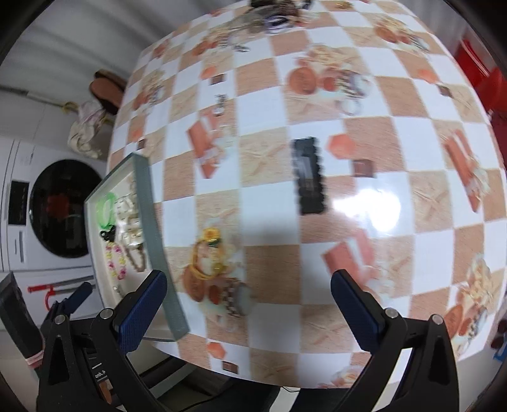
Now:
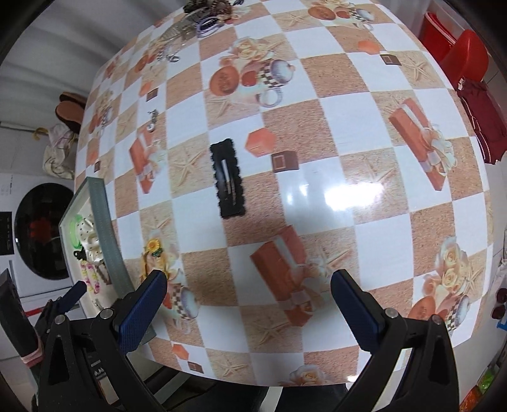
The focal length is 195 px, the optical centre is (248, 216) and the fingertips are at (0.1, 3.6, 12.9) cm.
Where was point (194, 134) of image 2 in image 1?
[270, 126]
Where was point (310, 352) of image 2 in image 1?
[357, 352]
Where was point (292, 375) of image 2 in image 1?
[334, 376]
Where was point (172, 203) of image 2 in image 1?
[241, 192]
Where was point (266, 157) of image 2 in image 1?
[346, 162]
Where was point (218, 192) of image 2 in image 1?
[299, 188]
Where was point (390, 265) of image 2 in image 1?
[435, 273]
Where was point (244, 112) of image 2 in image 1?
[325, 115]
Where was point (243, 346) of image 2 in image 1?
[293, 346]
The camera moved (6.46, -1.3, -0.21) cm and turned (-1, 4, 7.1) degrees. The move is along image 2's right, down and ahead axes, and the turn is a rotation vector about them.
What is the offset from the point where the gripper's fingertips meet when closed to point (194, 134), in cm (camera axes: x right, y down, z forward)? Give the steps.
In image 1: (270, 126)
Lens distortion: too large to triangulate
Depth ≈ 21.6 cm
Right of the camera ≈ -6.6 cm
Down from the camera ≈ -9.9 cm
From the fingertips = (right, down, depth) − fingertips = (-6.6, -9.9, 21.6) − (0.1, 3.6, 12.9) = (-6.7, -13.5, 8.7) cm
Would closing now pinch that exact spot? no
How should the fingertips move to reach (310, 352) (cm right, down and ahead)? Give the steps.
In image 1: (357, 352)
Lens distortion: too large to triangulate
Depth ≈ 17.0 cm
Right of the camera ≈ 6.9 cm
Down from the camera ≈ 15.1 cm
From the fingertips = (right, down, depth) − fingertips = (6.9, 15.1, 17.0) − (0.1, 3.6, 12.9) = (6.8, 11.5, 4.1) cm
Would closing now pinch that exact spot? no
